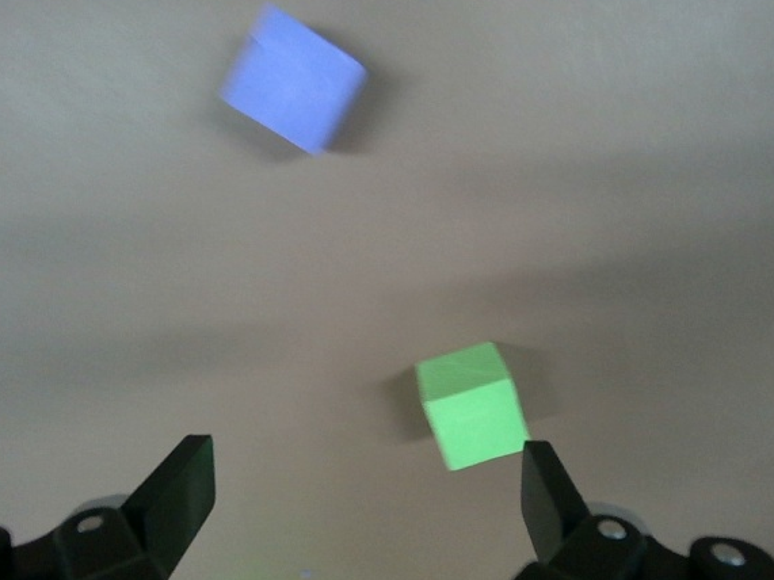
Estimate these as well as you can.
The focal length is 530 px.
Advance the TCP 3 inches along its approach direction: would it remain short of the purple block near (290,81)? (Y/N) Answer: Y
Left or right of the gripper: the green block near (468,390)? Answer: right
Is the green block near (468,390) beyond where the jaws end up after a 5 inches advance along their pointing direction? (Y/N) Answer: Y
Give me the side offset to the purple block near (290,81), measured from the fingertips. Give it in inches. Answer: 2.0 to the left
